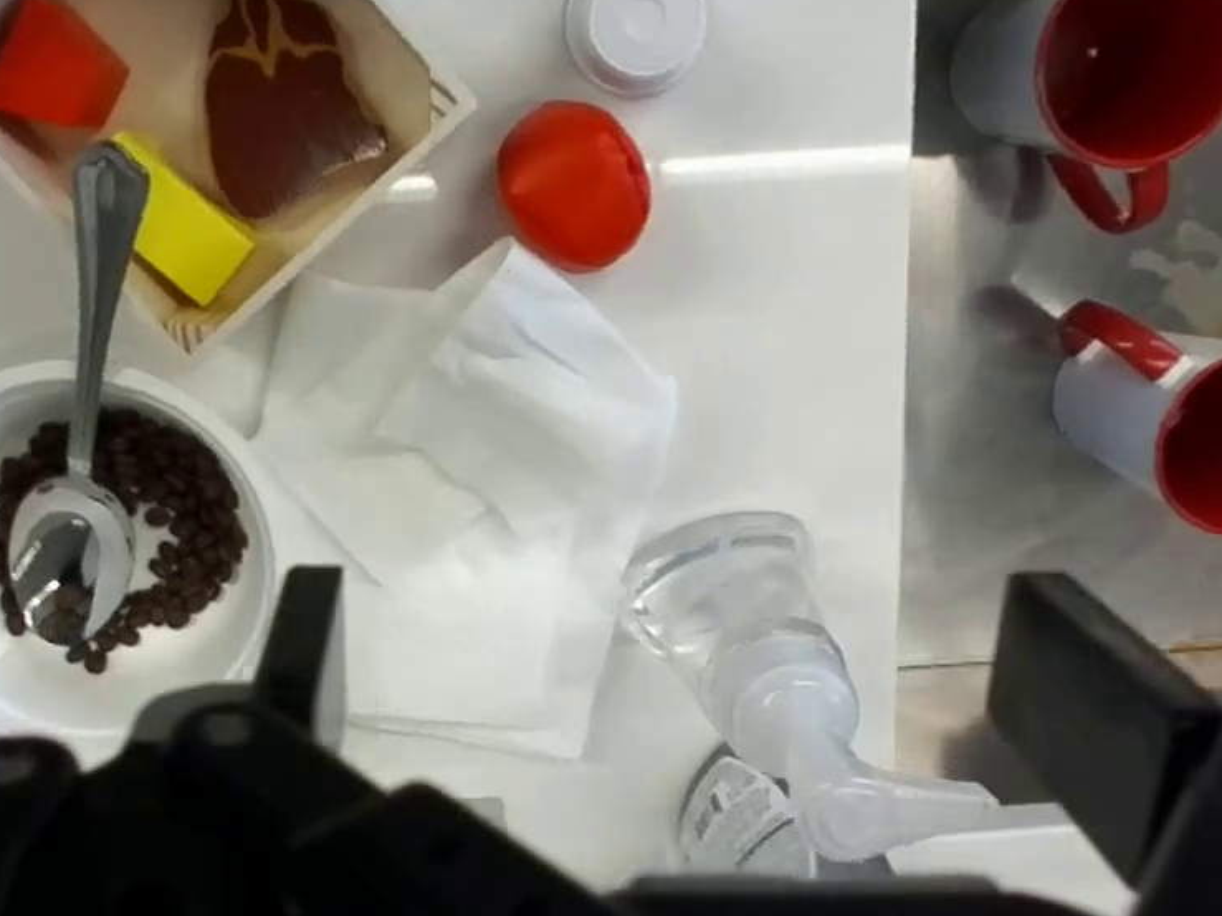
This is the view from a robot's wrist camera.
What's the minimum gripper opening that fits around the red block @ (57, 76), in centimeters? 4.2 cm
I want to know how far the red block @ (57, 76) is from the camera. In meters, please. 0.408 m
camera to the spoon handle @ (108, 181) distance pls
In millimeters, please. 386 mm
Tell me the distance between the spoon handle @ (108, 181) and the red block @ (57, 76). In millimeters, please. 51 mm
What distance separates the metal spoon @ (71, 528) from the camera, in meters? 0.473 m
